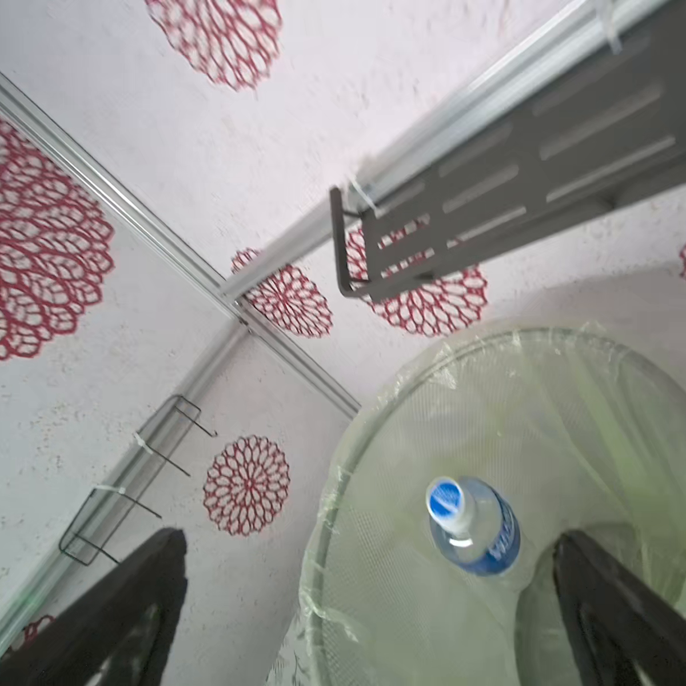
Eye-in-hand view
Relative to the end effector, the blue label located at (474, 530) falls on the right.
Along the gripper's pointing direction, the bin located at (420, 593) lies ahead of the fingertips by 14 cm.
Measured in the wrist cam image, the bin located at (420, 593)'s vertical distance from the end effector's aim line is 25 cm down.
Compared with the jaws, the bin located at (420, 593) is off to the right.
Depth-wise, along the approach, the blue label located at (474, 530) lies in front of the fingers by 13 cm.
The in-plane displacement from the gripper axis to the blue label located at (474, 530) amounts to 8 cm right and 16 cm down.
